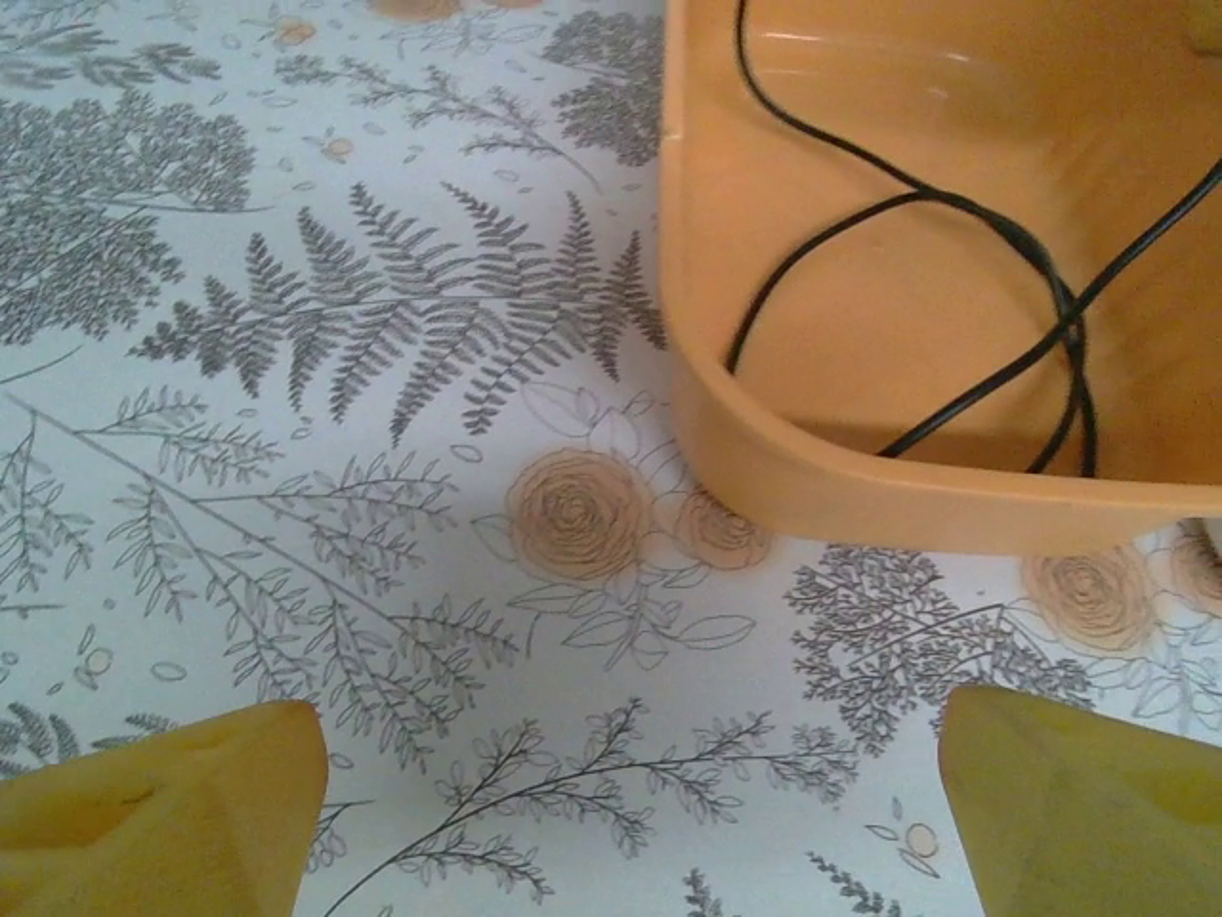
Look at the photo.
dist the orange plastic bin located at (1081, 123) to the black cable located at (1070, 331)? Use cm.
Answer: 8.3 centimetres.
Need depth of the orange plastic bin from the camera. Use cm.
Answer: 26.3 centimetres.
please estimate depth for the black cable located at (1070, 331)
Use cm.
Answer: 24.2 centimetres.
